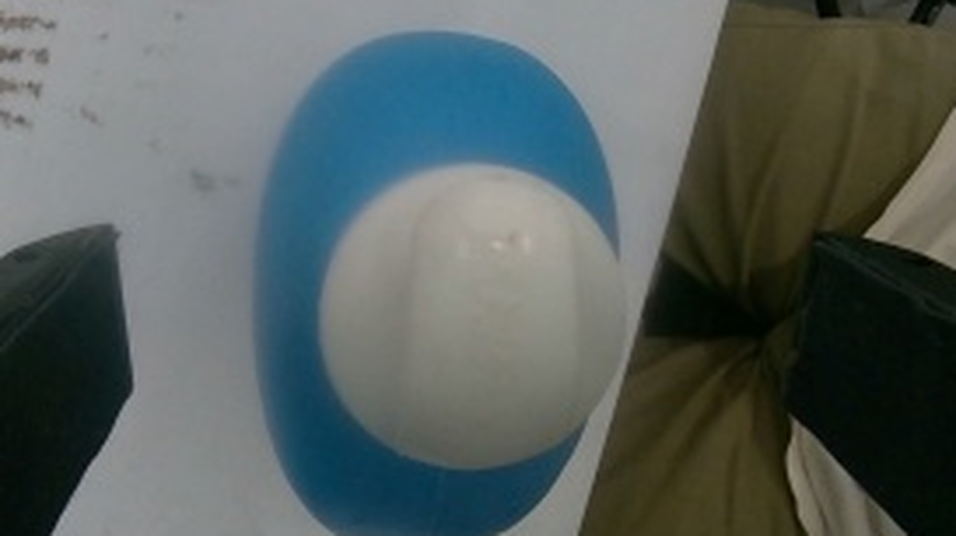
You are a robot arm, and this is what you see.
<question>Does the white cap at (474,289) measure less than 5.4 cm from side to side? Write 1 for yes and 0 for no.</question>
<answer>1</answer>
